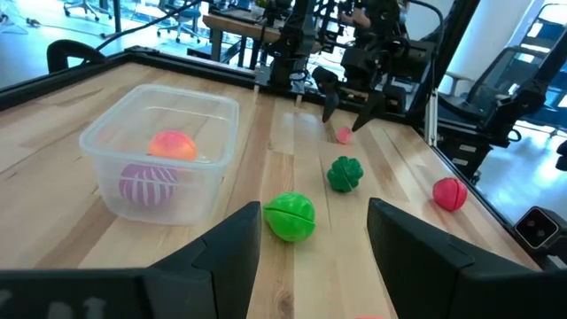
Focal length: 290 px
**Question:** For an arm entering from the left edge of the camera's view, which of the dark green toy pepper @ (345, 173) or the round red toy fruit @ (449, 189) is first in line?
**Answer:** the dark green toy pepper

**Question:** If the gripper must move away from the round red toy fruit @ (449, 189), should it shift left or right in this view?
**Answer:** left

